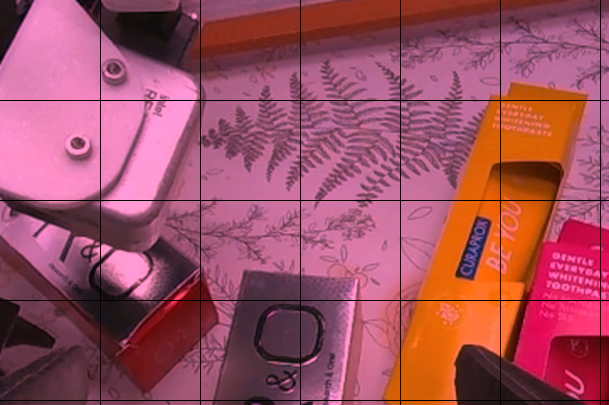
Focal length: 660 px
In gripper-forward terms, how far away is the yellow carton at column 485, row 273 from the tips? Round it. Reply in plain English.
Close to 4 inches.
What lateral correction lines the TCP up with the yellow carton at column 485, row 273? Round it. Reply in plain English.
For the yellow carton at column 485, row 273: 3 inches to the right.
